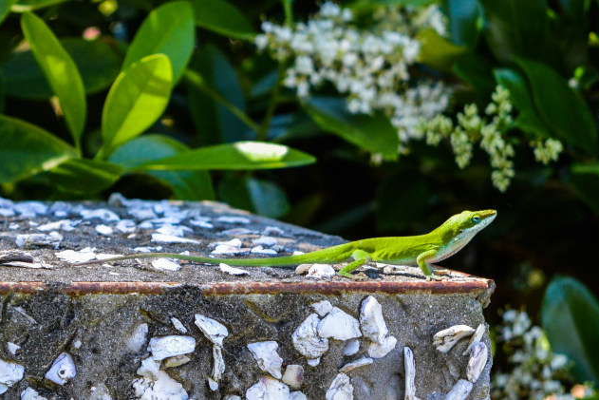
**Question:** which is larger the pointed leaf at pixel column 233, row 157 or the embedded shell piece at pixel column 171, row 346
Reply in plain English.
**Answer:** The pointed leaf is bigger.

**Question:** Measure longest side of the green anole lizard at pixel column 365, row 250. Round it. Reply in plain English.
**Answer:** 17 cm end to end.

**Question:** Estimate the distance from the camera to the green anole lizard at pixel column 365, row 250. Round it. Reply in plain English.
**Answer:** Close to 44 cm.

